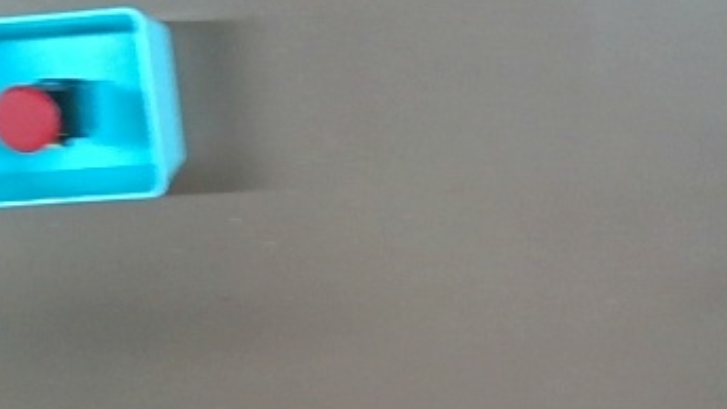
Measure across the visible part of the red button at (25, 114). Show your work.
Actual size ≈ 3.6 cm
Edge pixels: (25, 87), (25, 151)
Size in pixels = 151 - 87 = 64 px
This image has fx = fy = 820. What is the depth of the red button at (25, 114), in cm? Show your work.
Depth = focal length · actual size / size in pixels = 820 · 3.6 / 64 = 46.1 cm
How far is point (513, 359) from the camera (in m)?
0.575
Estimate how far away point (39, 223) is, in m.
0.560
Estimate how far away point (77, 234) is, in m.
0.561
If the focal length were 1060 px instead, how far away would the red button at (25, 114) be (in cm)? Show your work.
Depth = focal length · actual size / size in pixels = 1060 · 3.6 / 64 = 59.6 cm
